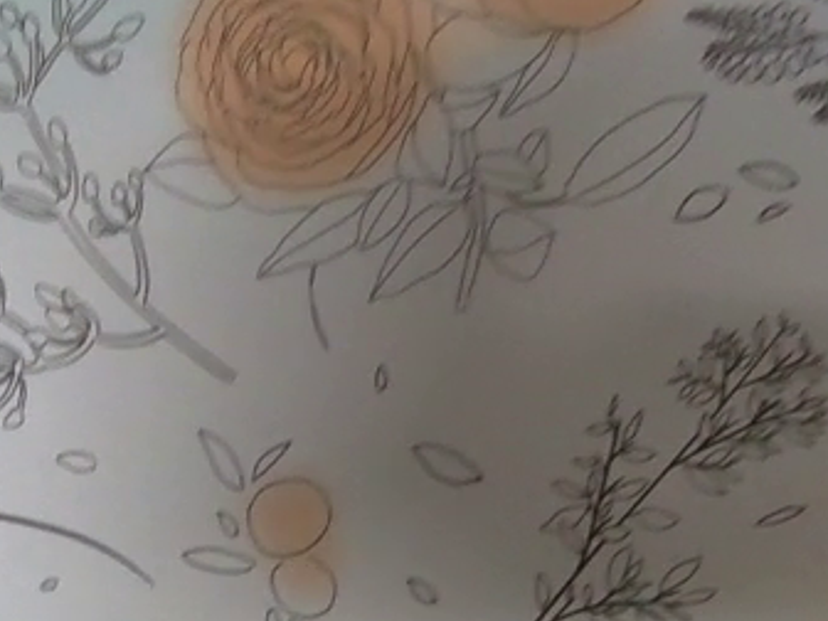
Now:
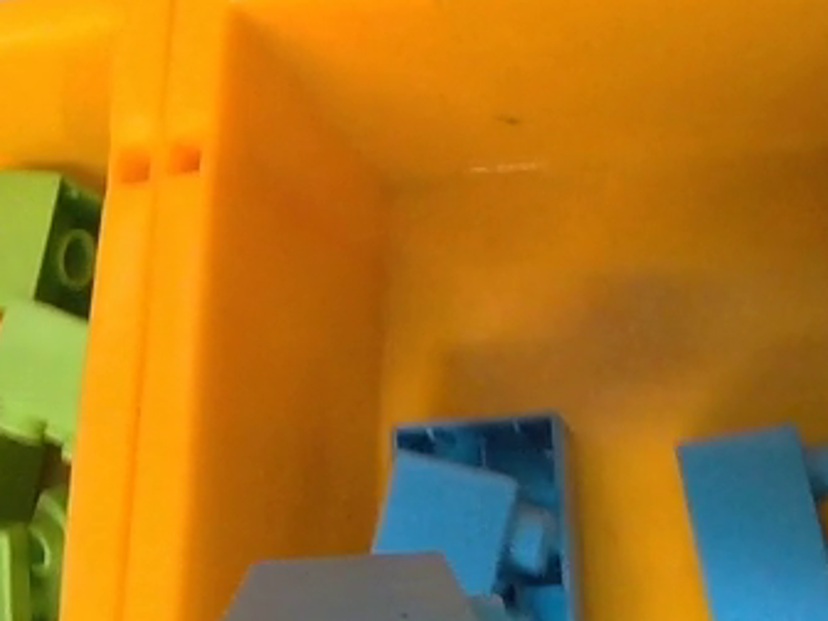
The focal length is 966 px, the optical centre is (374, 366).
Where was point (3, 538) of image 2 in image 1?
out of view
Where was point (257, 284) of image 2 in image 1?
out of view
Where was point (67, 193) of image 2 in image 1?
out of view
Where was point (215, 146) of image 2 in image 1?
out of view
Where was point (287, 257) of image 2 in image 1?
out of view
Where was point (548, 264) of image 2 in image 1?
out of view
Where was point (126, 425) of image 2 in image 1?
out of view
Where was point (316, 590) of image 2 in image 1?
out of view
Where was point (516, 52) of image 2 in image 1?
out of view
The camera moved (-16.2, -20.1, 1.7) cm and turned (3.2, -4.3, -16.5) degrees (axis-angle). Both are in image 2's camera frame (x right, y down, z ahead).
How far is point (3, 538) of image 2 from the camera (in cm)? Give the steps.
In image 1: out of view, so can't triangulate
Estimated depth ≈ 18.5 cm
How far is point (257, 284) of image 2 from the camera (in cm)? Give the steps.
In image 1: out of view, so can't triangulate
Estimated depth ≈ 15.8 cm
